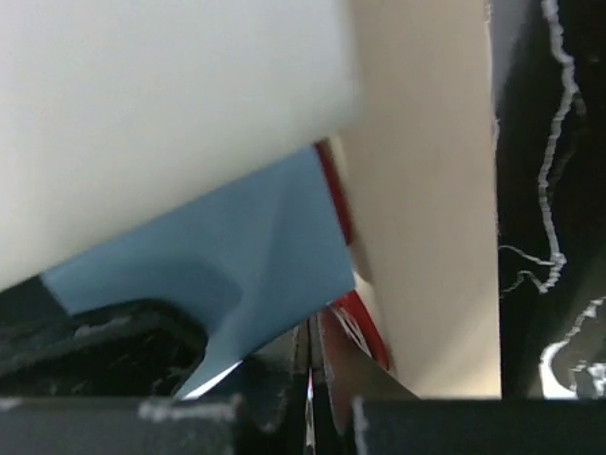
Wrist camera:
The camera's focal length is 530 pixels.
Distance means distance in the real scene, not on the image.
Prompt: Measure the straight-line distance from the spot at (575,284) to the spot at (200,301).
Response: Roughly 8.3 cm.

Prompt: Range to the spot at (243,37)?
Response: The depth is 6.1 cm.

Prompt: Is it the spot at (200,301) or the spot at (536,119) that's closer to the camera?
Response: the spot at (200,301)

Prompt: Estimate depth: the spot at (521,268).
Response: 13.1 cm, roughly.

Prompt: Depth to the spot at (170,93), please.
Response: Around 6.1 cm.

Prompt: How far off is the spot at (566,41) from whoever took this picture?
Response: It's about 10.0 cm away.

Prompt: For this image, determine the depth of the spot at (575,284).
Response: Somewhere near 11.6 cm.

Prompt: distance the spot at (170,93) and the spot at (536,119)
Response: ~8.4 cm

